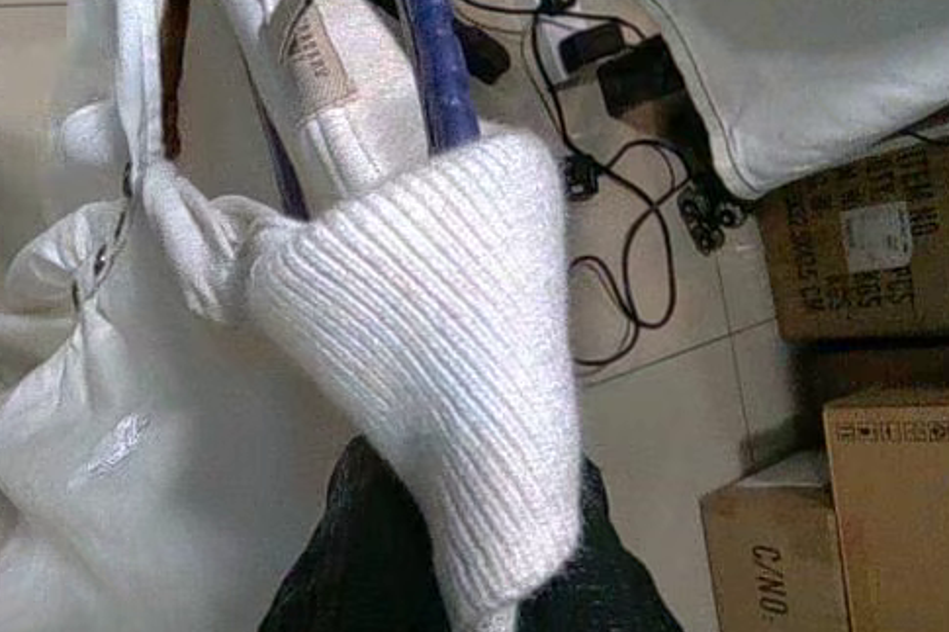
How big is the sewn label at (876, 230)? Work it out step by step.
Actual size ≈ 9.5 cm
Endpoints: (872, 205), (882, 269)
Size in the image = √((882 - 872)² + (269 - 205)²) = 65 px
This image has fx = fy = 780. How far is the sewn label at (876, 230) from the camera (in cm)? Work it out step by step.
Depth = focal length · actual size / size in the image = 780 · 9.5 / 65 = 114.0 cm
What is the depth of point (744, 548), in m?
1.15
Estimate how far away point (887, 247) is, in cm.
113.2
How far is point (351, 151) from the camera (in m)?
0.11
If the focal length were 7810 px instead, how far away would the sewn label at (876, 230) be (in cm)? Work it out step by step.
Depth = focal length · actual size / size in the image = 7810 · 9.5 / 65 = 1141.5 cm
